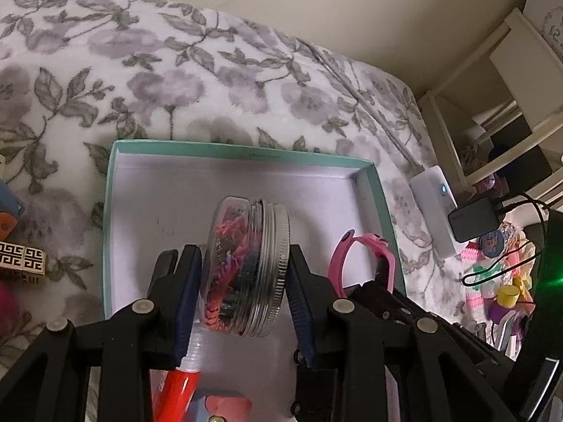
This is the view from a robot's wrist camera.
Input: In pixel coordinates, is x of the pink watch minus x of the jar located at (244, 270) positive or negative?
Output: positive
Input: Which way, leftward or rightward in the camera's view, must the jar be slid to knock into the pink watch?
Output: rightward
Input: In a nearest-first ordering of the pink watch and the jar by distance from the camera, would placing the jar first be correct or wrong?
Output: correct
